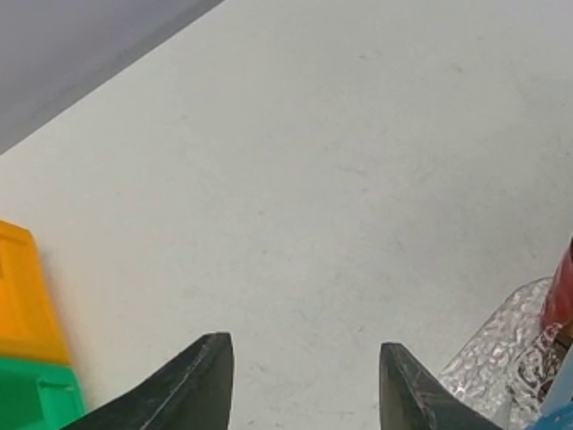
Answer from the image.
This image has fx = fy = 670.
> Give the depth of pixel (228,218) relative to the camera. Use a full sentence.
Pixel (228,218) appears at a camera distance of 53.3 centimetres.
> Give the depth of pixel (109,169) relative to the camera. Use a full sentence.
Pixel (109,169) appears at a camera distance of 57.2 centimetres.
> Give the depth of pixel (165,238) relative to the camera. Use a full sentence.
Pixel (165,238) appears at a camera distance of 52.1 centimetres.
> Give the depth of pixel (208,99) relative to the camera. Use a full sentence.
Pixel (208,99) appears at a camera distance of 62.4 centimetres.
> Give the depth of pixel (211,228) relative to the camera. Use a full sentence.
Pixel (211,228) appears at a camera distance of 52.6 centimetres.
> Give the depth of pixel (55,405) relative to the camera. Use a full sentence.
Pixel (55,405) appears at a camera distance of 39.0 centimetres.
